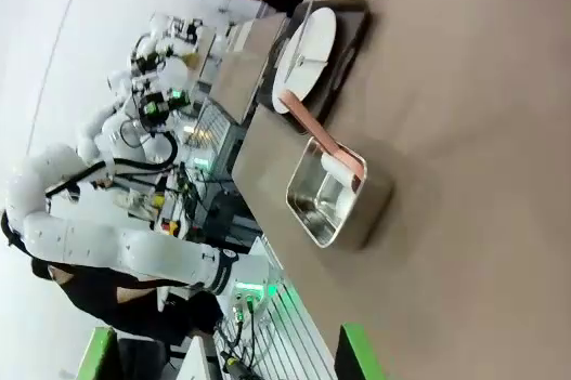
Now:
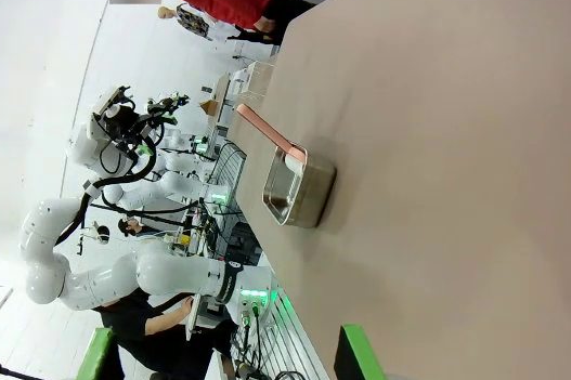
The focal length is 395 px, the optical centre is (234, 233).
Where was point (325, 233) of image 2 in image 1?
[370, 258]
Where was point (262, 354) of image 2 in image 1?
[255, 352]
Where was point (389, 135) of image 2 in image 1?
[477, 165]
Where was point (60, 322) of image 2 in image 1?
[25, 281]
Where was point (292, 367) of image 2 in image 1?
[292, 375]
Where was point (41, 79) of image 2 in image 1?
[16, 25]
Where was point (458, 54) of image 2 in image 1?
out of view
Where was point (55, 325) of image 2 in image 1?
[20, 285]
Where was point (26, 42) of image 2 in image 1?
out of view
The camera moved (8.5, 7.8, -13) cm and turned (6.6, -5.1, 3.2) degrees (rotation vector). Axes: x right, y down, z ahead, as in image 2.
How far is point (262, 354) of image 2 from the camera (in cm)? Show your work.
Same point in image 1: (255, 352)
Lens distortion: small
Corrected for the turn = (255, 352) rotated by (-6.6, 5.1, -3.2) degrees = (301, 403)
Parallax in y = 403 - 354 = 49 px
Pixels from centre = 403 - 233 = 170 px
Depth = (focal length · move down - pixels from centre · move ahead) / parallax = (395 · 7.8 - 170 · (-13)) / 49 = (3081 - (-2210)) / 49 = 5291 / 49 = 108.0 cm
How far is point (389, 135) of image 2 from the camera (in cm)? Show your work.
Same point in image 1: (477, 165)
Lens distortion: too large to triangulate
Depth ≈ 46.7 cm
